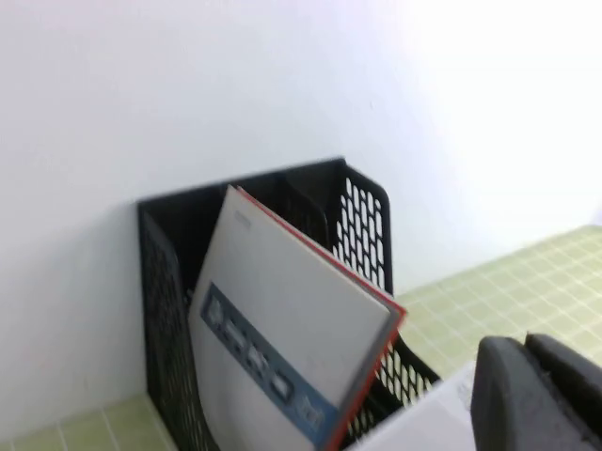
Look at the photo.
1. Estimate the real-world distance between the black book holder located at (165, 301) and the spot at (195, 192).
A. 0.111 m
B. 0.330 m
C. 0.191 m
A
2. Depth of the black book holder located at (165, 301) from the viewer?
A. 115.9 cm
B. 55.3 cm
B
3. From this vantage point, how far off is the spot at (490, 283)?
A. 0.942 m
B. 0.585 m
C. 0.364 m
A
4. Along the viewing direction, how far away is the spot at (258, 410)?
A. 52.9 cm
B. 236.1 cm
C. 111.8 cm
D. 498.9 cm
A
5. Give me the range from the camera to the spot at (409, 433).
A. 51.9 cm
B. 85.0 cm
A
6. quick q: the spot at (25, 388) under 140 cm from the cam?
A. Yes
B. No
A
